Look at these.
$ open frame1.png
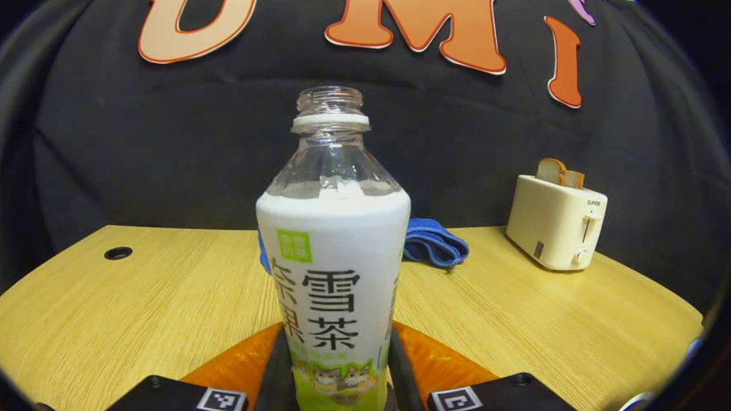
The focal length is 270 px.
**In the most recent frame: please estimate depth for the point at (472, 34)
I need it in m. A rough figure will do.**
0.37 metres

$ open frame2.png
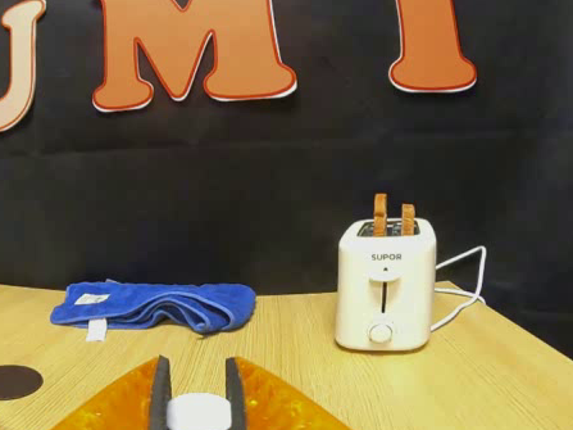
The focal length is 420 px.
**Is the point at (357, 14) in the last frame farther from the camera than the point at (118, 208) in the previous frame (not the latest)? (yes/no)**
yes

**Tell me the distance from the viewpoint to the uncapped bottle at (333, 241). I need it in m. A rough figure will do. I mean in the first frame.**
0.07 metres

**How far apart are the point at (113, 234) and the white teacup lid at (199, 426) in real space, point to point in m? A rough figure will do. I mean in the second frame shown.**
0.62 metres

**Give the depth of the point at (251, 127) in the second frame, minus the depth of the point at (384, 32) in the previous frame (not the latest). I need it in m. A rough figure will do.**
0.27 metres

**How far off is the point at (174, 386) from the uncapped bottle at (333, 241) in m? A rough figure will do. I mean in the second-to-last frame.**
0.08 metres

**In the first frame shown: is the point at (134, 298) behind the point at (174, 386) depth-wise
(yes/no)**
yes

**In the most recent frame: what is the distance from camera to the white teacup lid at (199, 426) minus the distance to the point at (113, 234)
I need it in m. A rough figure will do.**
-0.55 metres

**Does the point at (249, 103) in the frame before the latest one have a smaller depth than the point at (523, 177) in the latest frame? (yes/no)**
yes

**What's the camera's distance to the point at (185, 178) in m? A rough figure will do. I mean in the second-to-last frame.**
0.36 metres

